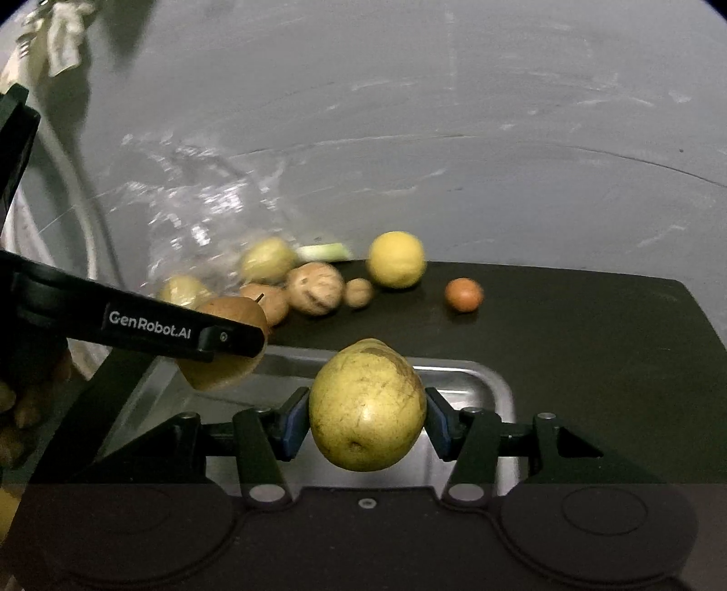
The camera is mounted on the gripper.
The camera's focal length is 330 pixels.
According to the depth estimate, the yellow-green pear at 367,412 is 10.7cm from the camera.
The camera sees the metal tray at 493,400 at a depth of 22.3cm.
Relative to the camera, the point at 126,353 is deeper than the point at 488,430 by 23.5cm.
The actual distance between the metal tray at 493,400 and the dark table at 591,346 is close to 13.2cm.
